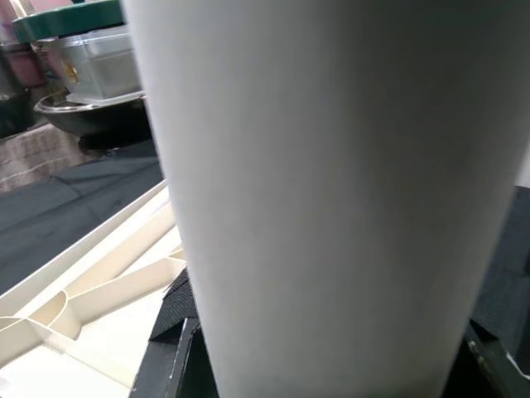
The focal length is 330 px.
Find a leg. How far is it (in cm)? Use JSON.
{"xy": [332, 191], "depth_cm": 4.2}
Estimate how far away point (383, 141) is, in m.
0.039
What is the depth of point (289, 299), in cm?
5.0
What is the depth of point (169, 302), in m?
0.071
